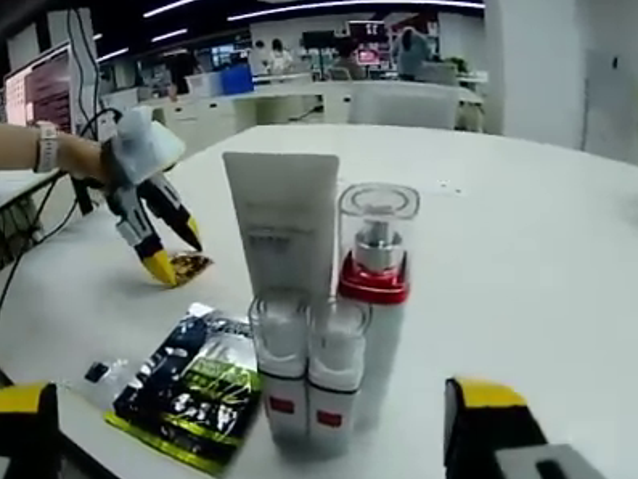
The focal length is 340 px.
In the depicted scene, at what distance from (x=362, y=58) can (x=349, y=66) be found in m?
0.49

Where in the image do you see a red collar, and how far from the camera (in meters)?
(373, 286), 0.161 meters

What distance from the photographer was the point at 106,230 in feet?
1.68

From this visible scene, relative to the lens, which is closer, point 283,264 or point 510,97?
point 283,264

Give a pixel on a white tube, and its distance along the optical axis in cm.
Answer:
(283, 225), 16.6 cm

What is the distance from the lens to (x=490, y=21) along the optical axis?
2.12 m

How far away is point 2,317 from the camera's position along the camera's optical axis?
299 mm

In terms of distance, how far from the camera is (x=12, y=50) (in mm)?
2606

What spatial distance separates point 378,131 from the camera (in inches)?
41.10

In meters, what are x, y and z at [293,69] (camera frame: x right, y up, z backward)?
(-0.320, 2.721, -4.963)

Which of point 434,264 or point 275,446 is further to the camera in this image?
point 434,264

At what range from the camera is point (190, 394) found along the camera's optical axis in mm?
238

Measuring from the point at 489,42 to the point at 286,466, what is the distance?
3171 millimetres

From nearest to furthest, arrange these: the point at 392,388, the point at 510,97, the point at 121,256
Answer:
1. the point at 392,388
2. the point at 121,256
3. the point at 510,97

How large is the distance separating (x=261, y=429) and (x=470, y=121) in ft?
8.92

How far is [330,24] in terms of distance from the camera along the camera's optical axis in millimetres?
4720

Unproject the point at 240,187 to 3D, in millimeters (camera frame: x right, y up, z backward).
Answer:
(-39, 26, -166)

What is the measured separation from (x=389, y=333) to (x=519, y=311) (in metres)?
0.23

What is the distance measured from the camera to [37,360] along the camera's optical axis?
0.25m
